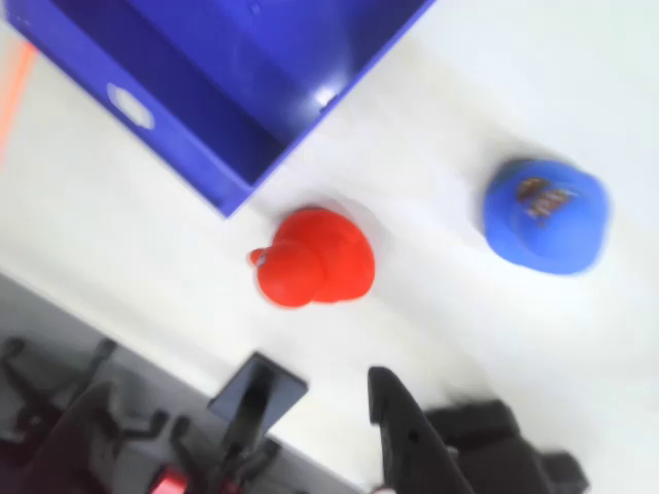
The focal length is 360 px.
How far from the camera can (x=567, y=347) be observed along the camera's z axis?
215mm

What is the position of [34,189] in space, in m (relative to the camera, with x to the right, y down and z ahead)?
(-0.199, -0.060, 0.268)

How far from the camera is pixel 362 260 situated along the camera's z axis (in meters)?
0.211

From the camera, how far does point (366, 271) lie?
212 mm

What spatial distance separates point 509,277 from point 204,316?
0.693 feet

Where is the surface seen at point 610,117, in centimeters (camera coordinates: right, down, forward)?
(16.0, -7.9, 18.2)

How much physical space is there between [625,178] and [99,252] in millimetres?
339

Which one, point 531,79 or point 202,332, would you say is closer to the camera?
point 531,79

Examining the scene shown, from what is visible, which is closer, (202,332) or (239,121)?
(239,121)

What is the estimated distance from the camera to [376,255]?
226mm

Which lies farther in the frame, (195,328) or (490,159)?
(195,328)

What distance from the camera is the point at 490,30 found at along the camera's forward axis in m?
0.186

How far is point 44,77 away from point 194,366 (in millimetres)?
234

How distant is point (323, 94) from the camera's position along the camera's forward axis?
204 mm

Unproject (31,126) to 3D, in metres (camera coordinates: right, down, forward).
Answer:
(-0.192, -0.103, 0.254)

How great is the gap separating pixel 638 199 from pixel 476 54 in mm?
116

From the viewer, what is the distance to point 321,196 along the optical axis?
22.1cm

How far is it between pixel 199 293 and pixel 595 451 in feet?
0.959

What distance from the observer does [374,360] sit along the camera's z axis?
26.1 cm

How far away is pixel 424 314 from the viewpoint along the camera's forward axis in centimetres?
22.9

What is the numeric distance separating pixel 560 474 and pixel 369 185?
0.238m
